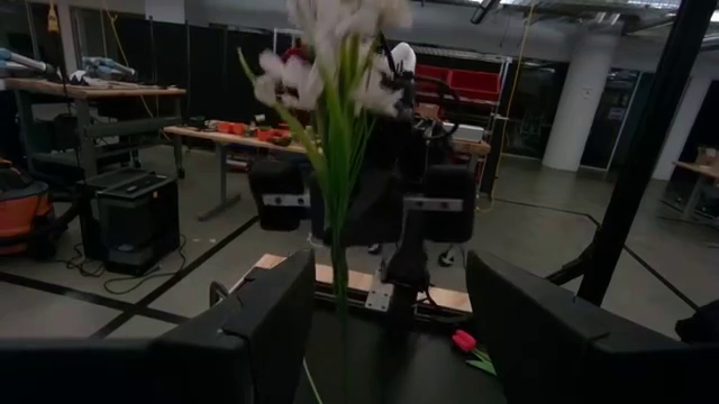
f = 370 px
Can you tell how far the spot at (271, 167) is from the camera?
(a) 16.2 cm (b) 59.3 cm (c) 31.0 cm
c
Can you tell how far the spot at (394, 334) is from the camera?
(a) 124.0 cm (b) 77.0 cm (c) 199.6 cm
b
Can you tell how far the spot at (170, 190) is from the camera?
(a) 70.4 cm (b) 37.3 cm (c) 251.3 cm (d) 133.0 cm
c
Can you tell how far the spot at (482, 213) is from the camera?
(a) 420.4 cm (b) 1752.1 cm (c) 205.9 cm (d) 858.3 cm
a
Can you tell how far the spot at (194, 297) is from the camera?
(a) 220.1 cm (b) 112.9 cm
a
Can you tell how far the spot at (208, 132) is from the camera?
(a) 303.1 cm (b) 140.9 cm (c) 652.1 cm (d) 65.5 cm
a
